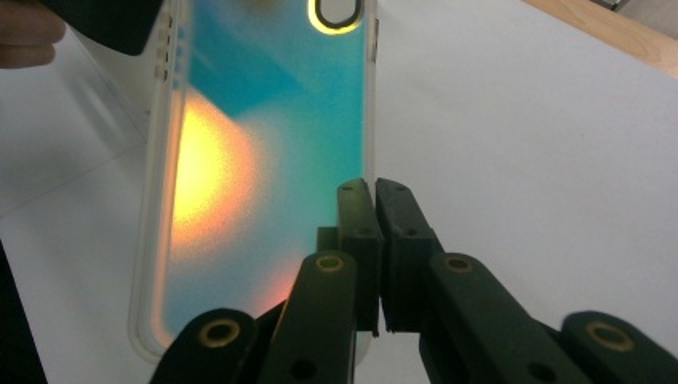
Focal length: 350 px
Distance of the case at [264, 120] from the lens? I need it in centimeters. 11.3 cm
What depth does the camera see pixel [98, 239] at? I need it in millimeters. 229 mm
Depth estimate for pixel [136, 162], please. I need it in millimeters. 261 mm
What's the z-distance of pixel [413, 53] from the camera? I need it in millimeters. 325 mm
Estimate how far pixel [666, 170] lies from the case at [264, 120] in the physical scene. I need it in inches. 12.0 in
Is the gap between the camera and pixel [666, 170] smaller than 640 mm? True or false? true
